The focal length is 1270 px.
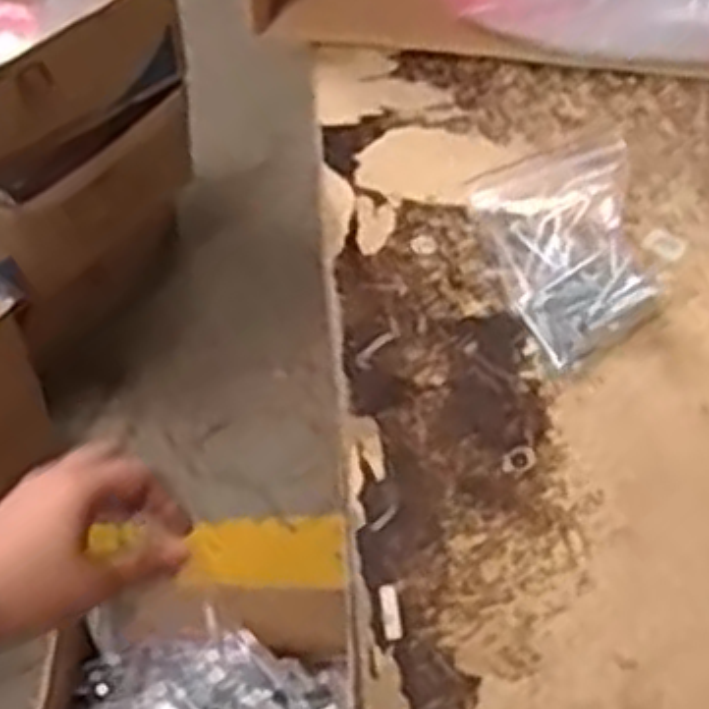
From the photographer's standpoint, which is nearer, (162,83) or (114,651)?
(114,651)

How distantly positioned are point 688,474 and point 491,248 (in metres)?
0.127

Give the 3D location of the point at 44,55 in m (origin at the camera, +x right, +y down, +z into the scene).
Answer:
(-0.286, -0.275, 1.238)

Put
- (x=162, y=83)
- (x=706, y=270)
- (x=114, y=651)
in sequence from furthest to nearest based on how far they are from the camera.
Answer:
(x=162, y=83), (x=114, y=651), (x=706, y=270)

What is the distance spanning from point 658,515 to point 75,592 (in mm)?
269

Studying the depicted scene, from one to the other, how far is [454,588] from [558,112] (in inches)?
9.96

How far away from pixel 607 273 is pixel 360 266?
9.8cm

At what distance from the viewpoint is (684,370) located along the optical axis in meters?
0.483

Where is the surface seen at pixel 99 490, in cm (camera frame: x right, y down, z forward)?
(-11.4, 6.1, 57.5)

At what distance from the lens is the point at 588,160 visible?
20.18 inches

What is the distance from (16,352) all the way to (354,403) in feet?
2.818

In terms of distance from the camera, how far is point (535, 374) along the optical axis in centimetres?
48.0

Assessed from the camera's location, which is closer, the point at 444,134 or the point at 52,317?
the point at 444,134

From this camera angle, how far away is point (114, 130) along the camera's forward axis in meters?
1.375

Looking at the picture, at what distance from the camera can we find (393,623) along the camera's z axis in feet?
1.356

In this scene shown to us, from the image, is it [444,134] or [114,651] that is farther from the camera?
[114,651]

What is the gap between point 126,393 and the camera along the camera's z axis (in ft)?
4.786

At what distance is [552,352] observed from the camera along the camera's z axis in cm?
48.3

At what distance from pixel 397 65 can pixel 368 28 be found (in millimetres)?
25

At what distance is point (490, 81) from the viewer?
58.6cm

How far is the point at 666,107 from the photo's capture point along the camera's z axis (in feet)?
1.903

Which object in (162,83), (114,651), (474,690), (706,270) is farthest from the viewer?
(162,83)

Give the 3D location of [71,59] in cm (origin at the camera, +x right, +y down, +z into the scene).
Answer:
(-26.7, -27.7, 126.6)
